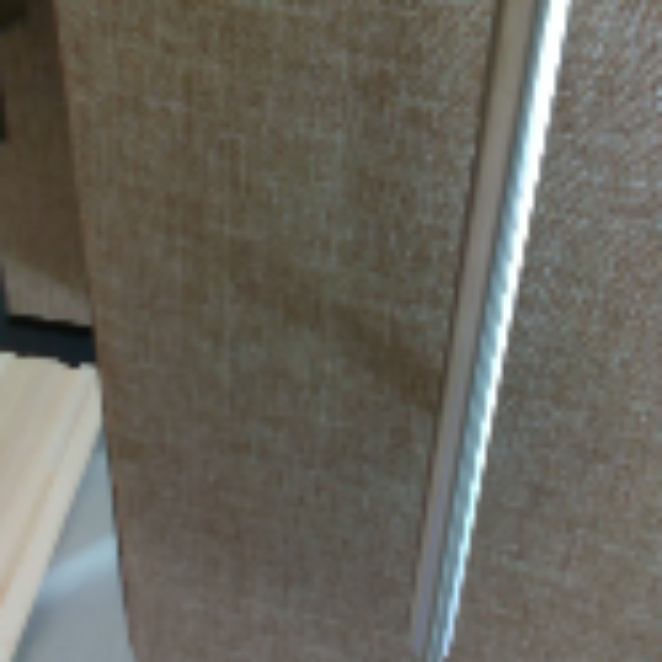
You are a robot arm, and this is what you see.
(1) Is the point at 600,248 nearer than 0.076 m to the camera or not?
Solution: no
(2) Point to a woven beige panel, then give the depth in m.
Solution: 280,344, 0.185 m
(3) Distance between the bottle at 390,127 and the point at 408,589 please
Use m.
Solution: not in view
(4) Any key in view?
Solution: no
